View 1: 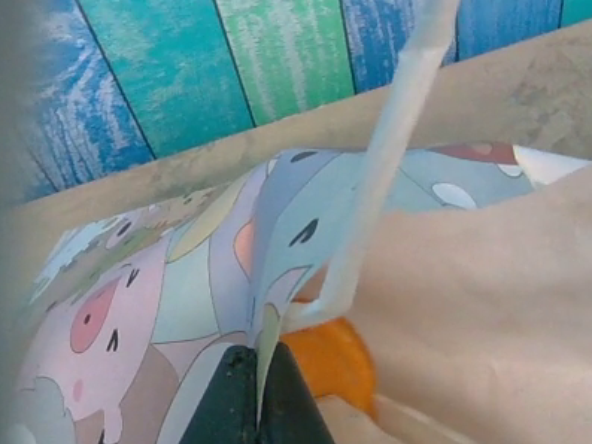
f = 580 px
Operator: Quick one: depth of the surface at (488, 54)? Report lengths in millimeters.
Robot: 498 mm
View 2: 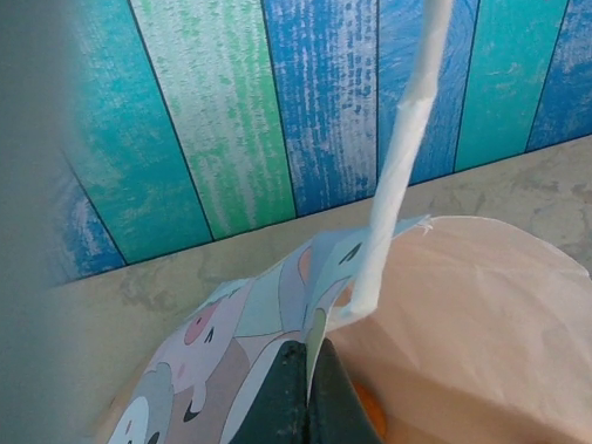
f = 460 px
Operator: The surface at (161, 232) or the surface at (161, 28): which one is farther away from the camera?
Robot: the surface at (161, 232)
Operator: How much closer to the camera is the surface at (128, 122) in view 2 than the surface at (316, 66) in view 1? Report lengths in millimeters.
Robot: 105 mm
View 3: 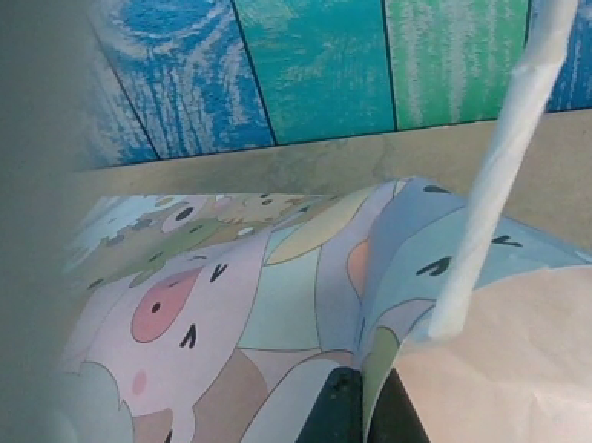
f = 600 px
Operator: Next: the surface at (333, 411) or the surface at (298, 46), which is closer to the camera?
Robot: the surface at (333, 411)
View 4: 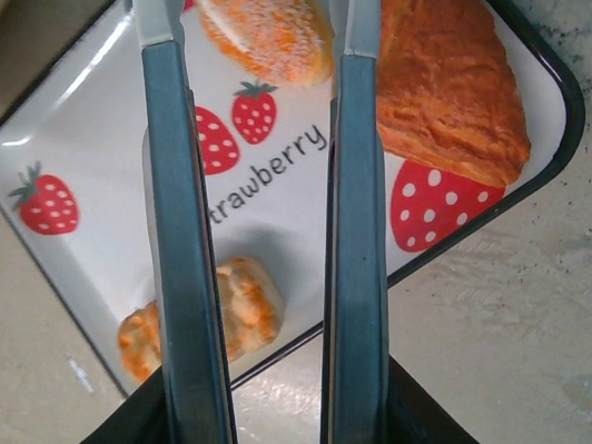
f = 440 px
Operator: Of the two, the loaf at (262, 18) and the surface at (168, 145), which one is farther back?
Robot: the loaf at (262, 18)
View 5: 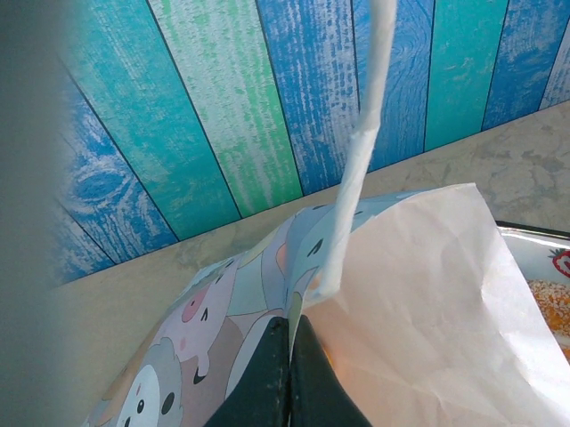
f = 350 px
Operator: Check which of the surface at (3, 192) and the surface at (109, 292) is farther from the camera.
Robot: the surface at (109, 292)
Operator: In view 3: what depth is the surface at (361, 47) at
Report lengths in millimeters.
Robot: 404 mm
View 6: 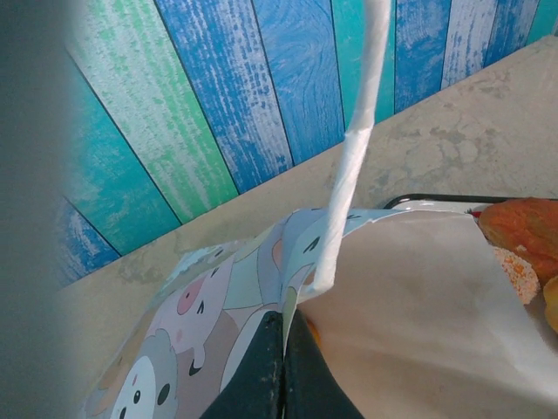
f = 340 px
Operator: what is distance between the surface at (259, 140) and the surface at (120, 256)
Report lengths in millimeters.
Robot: 257 mm
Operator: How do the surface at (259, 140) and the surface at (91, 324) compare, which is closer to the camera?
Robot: the surface at (91, 324)
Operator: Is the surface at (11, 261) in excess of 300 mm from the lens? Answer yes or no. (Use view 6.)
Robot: yes
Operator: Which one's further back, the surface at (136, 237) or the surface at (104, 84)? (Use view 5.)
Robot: the surface at (136, 237)
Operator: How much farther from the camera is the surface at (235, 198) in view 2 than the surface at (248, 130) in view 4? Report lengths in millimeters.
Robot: 177 mm
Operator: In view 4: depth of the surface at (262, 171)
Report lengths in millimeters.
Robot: 295 mm
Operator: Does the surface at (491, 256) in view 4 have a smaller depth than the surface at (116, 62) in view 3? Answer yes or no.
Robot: yes
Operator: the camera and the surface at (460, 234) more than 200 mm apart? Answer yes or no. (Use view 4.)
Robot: yes
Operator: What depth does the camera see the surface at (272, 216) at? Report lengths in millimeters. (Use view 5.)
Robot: 473 mm
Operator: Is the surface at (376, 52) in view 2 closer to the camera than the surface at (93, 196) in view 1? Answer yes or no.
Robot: yes
